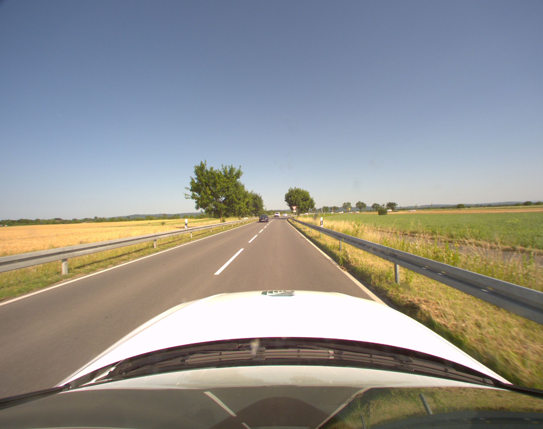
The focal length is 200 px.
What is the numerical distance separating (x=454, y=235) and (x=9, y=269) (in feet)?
58.0

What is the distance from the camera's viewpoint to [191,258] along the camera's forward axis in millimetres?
7090

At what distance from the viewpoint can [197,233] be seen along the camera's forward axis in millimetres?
15475

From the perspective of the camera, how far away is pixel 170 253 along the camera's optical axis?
800 centimetres

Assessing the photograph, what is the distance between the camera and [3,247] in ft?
38.9

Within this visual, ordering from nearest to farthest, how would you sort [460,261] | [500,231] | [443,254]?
[460,261]
[443,254]
[500,231]

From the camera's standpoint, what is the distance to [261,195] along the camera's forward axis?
61690mm

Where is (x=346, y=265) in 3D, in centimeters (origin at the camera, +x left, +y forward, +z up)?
(-203, 580, -148)

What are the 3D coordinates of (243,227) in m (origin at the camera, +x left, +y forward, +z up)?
(3.61, 22.91, -1.62)

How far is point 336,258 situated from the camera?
6688mm

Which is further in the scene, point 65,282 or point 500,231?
point 500,231

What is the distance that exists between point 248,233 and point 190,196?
657 inches

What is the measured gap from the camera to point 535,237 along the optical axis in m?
9.86

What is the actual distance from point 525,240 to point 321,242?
8836mm

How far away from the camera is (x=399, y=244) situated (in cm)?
740

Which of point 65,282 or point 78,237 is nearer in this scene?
point 65,282

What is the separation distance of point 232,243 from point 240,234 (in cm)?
503

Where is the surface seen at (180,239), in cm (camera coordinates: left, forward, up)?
(575, 1236, -158)

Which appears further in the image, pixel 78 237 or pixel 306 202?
pixel 306 202

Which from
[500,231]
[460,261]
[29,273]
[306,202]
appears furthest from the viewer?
[306,202]

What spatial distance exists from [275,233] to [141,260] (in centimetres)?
1035

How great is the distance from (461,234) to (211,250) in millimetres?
13706

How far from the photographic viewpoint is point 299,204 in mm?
55242
